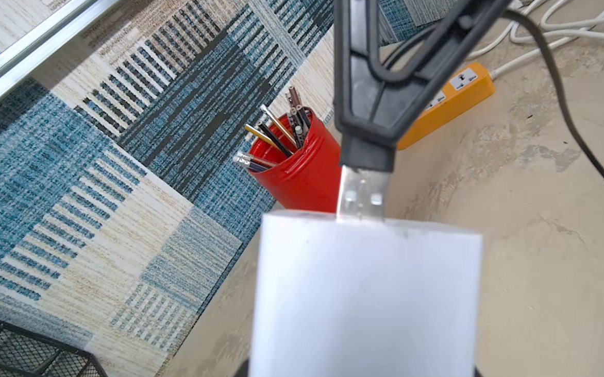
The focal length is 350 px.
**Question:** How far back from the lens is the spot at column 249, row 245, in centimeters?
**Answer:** approximately 62 centimeters

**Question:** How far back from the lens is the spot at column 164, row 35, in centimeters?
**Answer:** approximately 58 centimeters

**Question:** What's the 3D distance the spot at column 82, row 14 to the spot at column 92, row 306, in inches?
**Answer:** approximately 14 inches

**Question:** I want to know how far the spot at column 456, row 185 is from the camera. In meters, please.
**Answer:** approximately 0.40 meters

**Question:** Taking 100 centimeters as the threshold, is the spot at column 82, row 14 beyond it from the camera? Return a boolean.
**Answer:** false

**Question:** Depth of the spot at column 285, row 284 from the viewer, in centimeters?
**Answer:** approximately 7 centimeters

